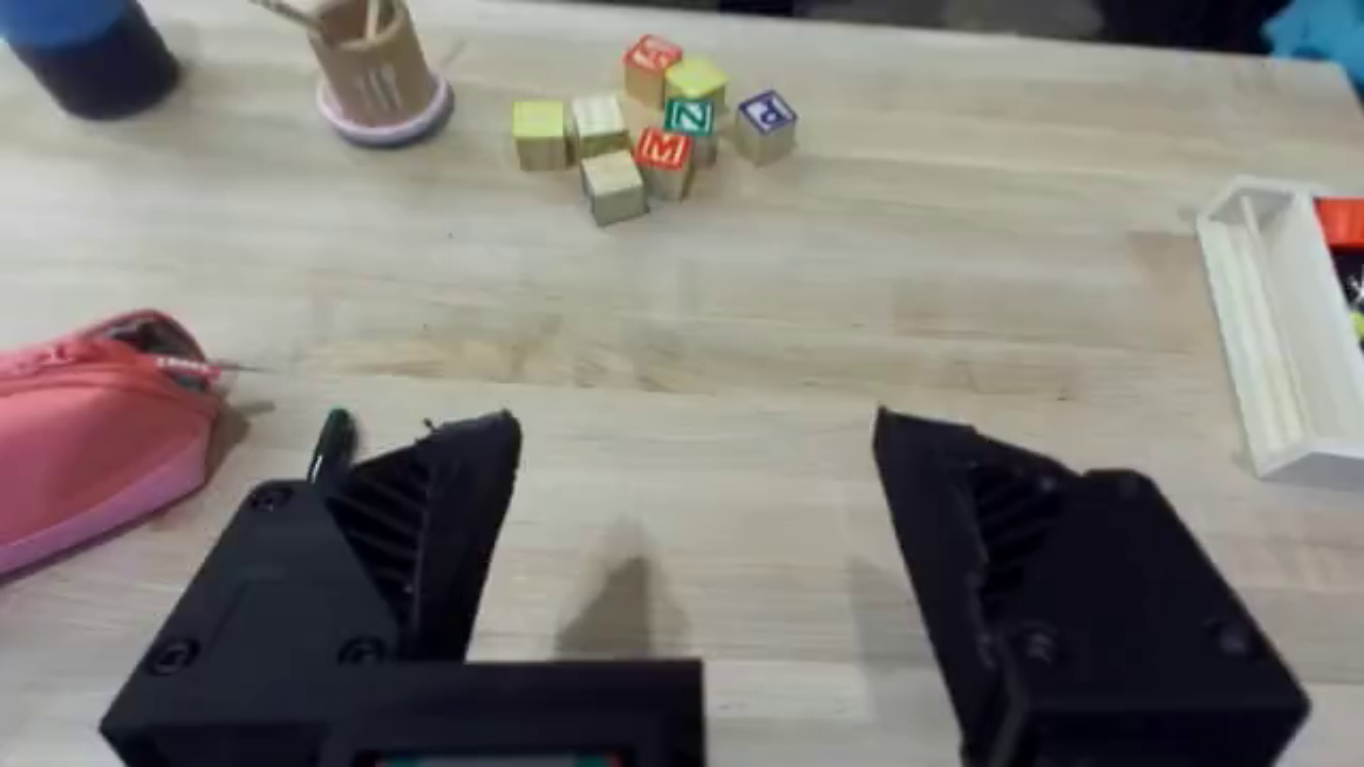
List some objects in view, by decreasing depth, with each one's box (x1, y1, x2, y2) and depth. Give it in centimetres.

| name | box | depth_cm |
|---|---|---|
| red object | [624, 34, 682, 72] | 50.9 |
| wooden letter block | [624, 34, 684, 109] | 50.3 |
| wooden letter block | [665, 58, 729, 113] | 49.9 |
| pink round coaster | [315, 72, 454, 147] | 48.9 |
| wooden letter block | [733, 89, 797, 166] | 48.3 |
| wooden letter block | [663, 98, 718, 166] | 48.3 |
| wooden letter block | [571, 94, 631, 160] | 47.5 |
| wooden letter block | [512, 100, 569, 170] | 47.1 |
| red object | [635, 126, 693, 170] | 47.0 |
| wooden letter block | [635, 126, 693, 200] | 46.5 |
| brown pencil cup | [309, 0, 448, 143] | 45.9 |
| blue and black cup | [0, 0, 179, 119] | 45.7 |
| wooden letter block | [580, 151, 648, 226] | 45.5 |
| white tray | [1198, 179, 1364, 492] | 45.1 |
| pink pencil case | [0, 311, 222, 575] | 33.3 |

